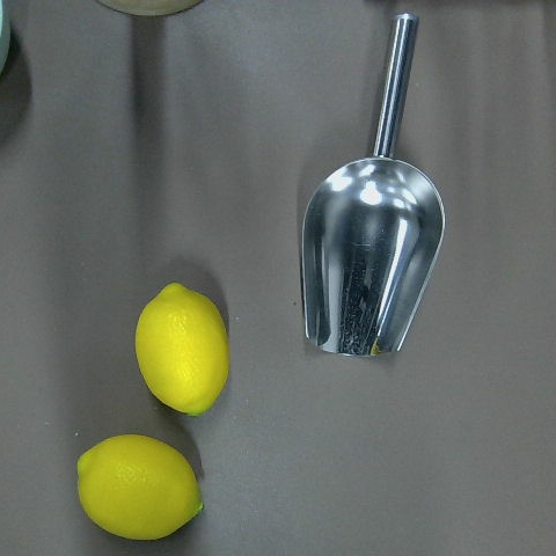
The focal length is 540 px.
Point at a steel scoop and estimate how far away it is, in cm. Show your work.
Location: (373, 266)
Edges: (334, 171), (443, 210)
Span in pixels = √((443 − 334)² + (210 − 171)²) = 116 px
True span ≈ 7.9 cm
Depth = focal length × true span / span in pixels = 540 × 7.9 / 116 = 36.8 cm
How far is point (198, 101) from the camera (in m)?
0.407
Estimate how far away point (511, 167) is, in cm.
40.7
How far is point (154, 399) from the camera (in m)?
0.413
